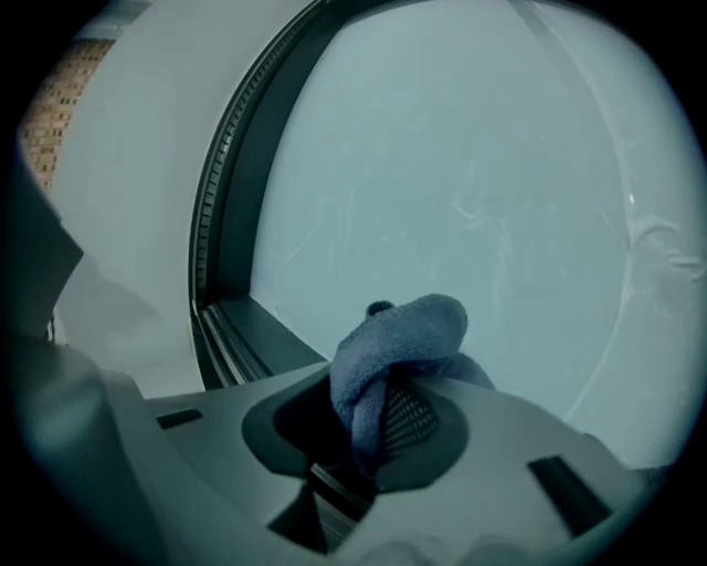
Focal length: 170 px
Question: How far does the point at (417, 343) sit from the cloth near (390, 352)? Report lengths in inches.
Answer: 0.5

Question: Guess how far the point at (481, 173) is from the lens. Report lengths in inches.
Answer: 3.2

